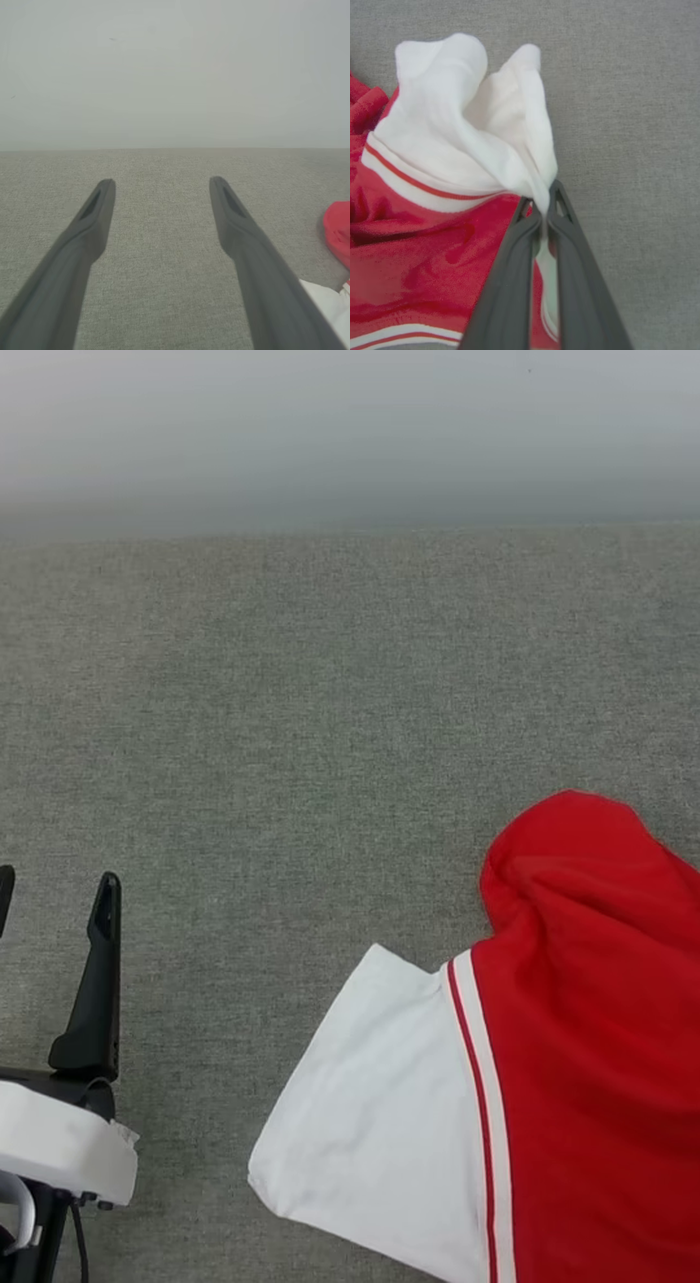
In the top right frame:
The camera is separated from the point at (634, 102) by 7.3 inches.
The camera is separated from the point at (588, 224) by 7.0 inches.
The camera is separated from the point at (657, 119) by 7.2 inches.
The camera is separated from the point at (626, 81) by 7.4 inches.
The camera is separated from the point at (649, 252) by 6.8 inches.
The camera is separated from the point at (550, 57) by 7.6 inches.
